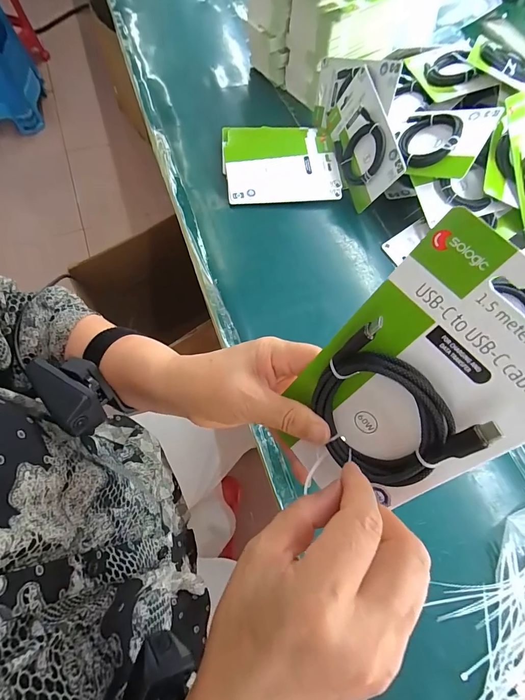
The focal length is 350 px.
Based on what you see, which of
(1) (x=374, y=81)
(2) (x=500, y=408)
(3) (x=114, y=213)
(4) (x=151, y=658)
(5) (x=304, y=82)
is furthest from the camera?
(3) (x=114, y=213)

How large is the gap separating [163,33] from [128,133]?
1.196 metres

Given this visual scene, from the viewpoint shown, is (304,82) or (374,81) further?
(304,82)

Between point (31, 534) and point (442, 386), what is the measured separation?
244 mm

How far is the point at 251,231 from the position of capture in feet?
1.775

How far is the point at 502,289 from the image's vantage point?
5.90 inches

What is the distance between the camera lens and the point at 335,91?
59.4cm

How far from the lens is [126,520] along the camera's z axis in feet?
0.988

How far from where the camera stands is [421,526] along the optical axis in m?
0.365

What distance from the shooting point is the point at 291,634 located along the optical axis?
13.6 cm

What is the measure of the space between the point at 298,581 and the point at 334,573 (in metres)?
0.015

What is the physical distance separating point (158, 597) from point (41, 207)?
1.757 m

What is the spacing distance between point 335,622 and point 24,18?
2774 millimetres

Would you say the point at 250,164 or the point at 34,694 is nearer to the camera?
the point at 34,694

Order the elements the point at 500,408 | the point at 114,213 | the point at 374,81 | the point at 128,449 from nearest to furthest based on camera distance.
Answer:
the point at 500,408 < the point at 128,449 < the point at 374,81 < the point at 114,213

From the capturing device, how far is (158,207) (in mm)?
1695

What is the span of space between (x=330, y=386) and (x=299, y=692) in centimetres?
13.8

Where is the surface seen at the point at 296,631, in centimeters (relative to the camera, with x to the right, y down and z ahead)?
(1.3, 11.0, 13.5)

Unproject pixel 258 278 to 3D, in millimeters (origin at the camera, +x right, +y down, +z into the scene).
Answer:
(-6, -101, 495)

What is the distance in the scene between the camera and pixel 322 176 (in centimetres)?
56.3

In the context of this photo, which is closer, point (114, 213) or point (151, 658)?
point (151, 658)

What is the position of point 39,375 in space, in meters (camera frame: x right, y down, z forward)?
(-0.169, 0.019, 0.262)

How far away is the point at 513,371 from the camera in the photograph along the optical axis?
6.17 inches
